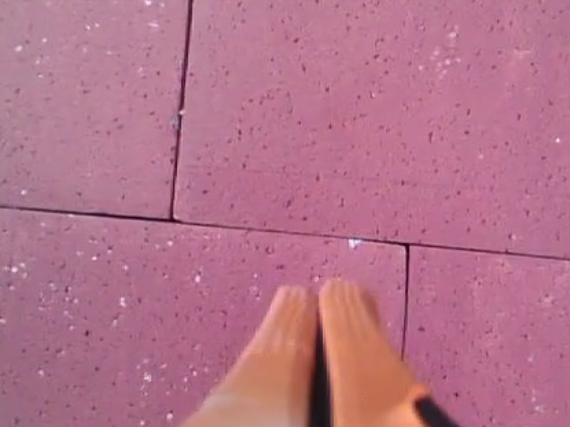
[request] What is the forward (approach-axis) distance from the jaw tips to the brick joint at (405, 282)?
[1] 16.7 cm
[2] 27.9 cm
[reply] [1] 16.7 cm
[request] Is the brick joint at (405, 282) to your left, gripper-wise?
[1] No
[2] Yes
[reply] [1] No
